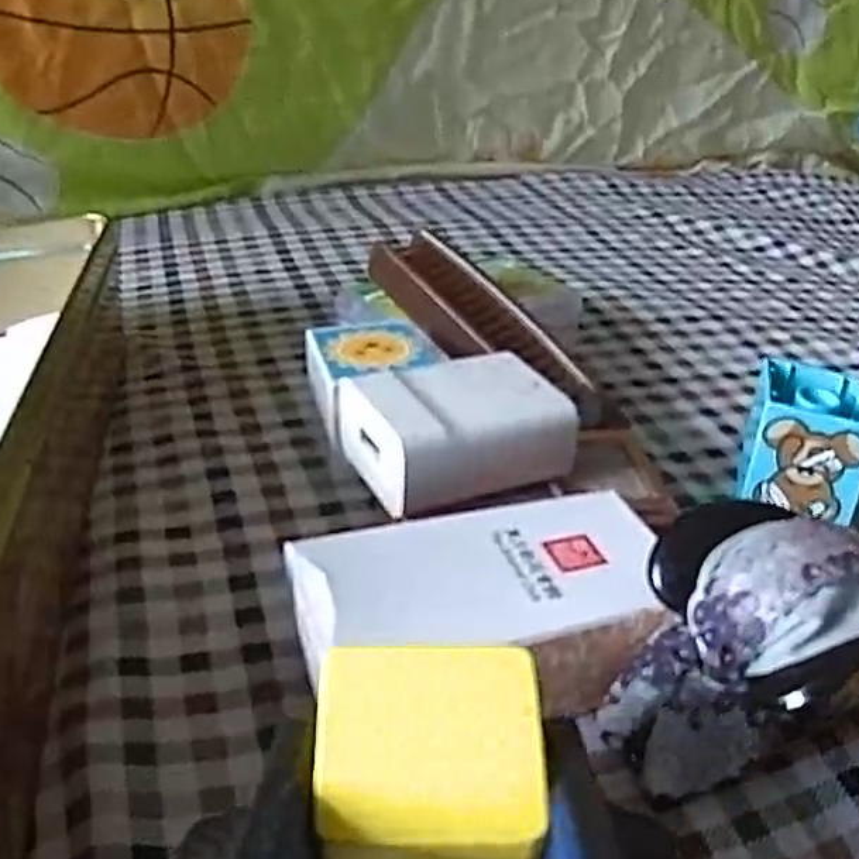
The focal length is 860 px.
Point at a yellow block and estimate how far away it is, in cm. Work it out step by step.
Location: (432, 736)
Endpoints: (313, 775), (546, 775)
Size in the image = 546 - 313 = 233 px
True size: about 2.8 cm
Depth = focal length * true size / size in the image = 860 * 2.8 / 233 = 10.3 cm
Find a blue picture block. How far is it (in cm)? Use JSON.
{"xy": [815, 432], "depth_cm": 19.8}
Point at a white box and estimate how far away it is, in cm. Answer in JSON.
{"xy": [549, 577], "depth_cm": 16.8}
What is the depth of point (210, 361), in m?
0.301
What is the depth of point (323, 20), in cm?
41.3
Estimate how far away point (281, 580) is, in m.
0.204
